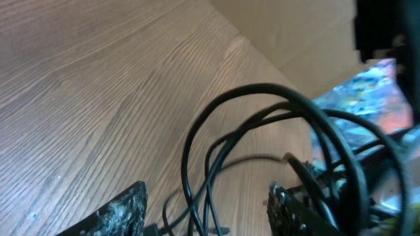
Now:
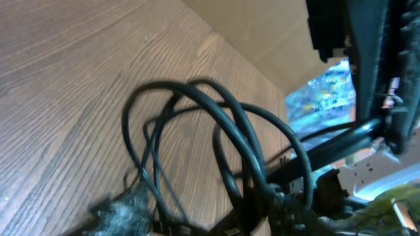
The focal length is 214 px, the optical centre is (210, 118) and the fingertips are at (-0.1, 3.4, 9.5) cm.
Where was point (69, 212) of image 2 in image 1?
[108, 195]
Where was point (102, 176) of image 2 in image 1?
[136, 165]
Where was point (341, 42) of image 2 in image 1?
[389, 42]
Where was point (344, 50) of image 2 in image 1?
[389, 52]
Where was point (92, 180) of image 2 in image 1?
[127, 168]
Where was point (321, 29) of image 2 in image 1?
[366, 30]
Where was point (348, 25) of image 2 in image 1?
[401, 25]
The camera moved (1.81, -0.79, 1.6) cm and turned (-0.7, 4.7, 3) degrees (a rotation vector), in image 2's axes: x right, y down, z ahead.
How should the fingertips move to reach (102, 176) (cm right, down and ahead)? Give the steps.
In image 1: (136, 165)
Lens distortion: small
With the camera's turn undone = (136, 165) rotated by (0.7, -4.7, -3) degrees = (119, 168)
Parallax in x = 119 - 102 = 17 px
Pixels from centre = 119 - 210 = -91 px
Depth = (focal length × move right - pixels from centre × move ahead) / parallax = (214 × 1.81 - (-91) × 1.6) / 17 = (387.34 - (-145.6)) / 17 = 532.94 / 17 = 31.3 cm
Right of the camera ≈ -16.0 cm
Down from the camera ≈ 8.5 cm
Offset = (right, down, depth) - fingertips = (-16.0, 8.5, 31.3) - (-0.1, 3.4, 9.5) = (-15.9, 5.1, 21.8) cm
If I closed now, would that point be between the fingertips? no
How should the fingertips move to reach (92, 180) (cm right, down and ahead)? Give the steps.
In image 1: (127, 168)
Lens distortion: small, but the point shifts too little to triangulate reliably
Estimated depth ≈ 29.4 cm
Right of the camera ≈ -16.5 cm
Down from the camera ≈ 8.6 cm
Offset = (right, down, depth) - fingertips = (-16.5, 8.6, 29.4) - (-0.1, 3.4, 9.5) = (-16.4, 5.2, 19.9) cm
If I closed now, would that point be between the fingertips? no
